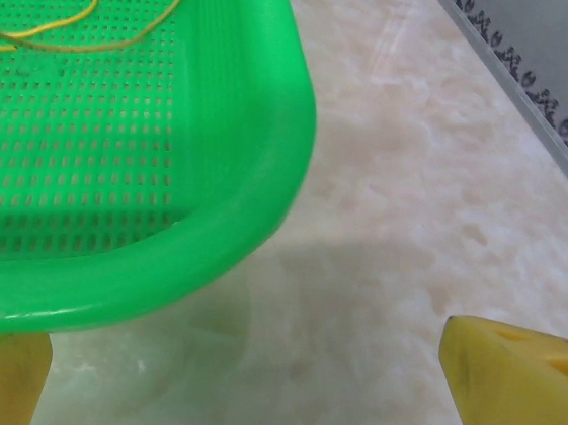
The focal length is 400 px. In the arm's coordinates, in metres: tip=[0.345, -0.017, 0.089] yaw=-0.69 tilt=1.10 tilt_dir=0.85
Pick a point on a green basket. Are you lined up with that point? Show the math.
Green basket: pixel (96, 184)
Going straight down, the gripper lands at: (231, 396)
Gap right in the picture: about -0.070 m
Gap up in the picture: about 0.094 m
Picture right, in the arm's axes = (cos(yaw), sin(yaw)) = (cos(-0.69), sin(-0.69)) = (0.771, -0.637)
Picture up, in the arm's axes = (-sin(yaw), cos(yaw)) = (0.637, 0.771)
Move = gap right * picture right + gap up * picture up = -0.070 * (0.771, -0.637) + 0.094 * (0.637, 0.771) = (0.006, 0.117) m
New position = tip + move = (0.345, -0.017) + (0.006, 0.117) = (0.351, 0.100) m
Distance to move = sqrt(0.006^2 + 0.117^2) = 0.117 m
Lined up (within 0.02 m)? 0.117 >= 0.02, so no
